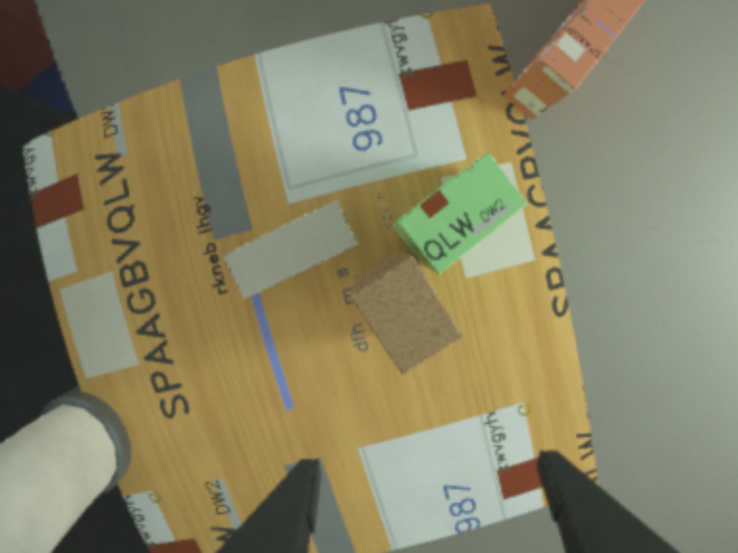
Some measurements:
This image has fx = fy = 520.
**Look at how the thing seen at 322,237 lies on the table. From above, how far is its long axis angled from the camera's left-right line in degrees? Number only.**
25

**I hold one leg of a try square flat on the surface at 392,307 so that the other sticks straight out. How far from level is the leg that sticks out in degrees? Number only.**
90

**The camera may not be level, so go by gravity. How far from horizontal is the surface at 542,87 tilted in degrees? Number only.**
90

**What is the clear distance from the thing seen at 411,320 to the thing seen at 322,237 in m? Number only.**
0.02

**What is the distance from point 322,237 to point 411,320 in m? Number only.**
0.12

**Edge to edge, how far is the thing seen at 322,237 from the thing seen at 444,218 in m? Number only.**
0.03

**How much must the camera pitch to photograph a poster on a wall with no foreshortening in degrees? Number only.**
85

